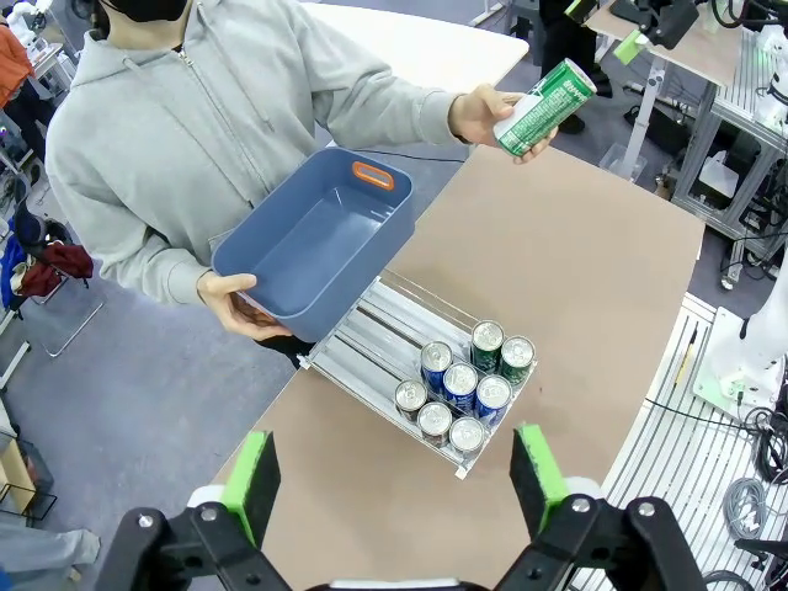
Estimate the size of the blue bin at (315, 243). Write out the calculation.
Actual size ≈ 28.9 cm
Opposite edges: (259, 306), (380, 163)
Size in pixels = √((380 − 259)² + (306 − 163)²) = 187 px
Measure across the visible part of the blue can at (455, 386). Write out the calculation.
Actual size ≈ 4.8 cm
Opposite edges: (443, 385), (475, 389)
Size in pixels = √((475 − 443)² + (389 − 385)²) = 32 px
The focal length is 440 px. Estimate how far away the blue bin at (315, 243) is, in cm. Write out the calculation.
Depth = focal length × actual size / size in pixels = 440 × 28.9 / 187 = 68.0 cm
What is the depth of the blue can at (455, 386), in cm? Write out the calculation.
Depth = focal length × actual size / size in pixels = 440 × 4.8 / 32 = 66.0 cm
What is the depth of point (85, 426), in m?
1.792
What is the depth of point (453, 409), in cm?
72.6
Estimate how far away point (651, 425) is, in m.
0.817
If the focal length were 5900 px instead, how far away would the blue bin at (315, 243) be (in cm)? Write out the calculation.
Depth = focal length × actual size / size in pixels = 5900 × 28.9 / 187 = 911.8 cm
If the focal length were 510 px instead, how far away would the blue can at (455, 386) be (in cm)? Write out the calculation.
Depth = focal length × actual size / size in pixels = 510 × 4.8 / 32 = 76.5 cm
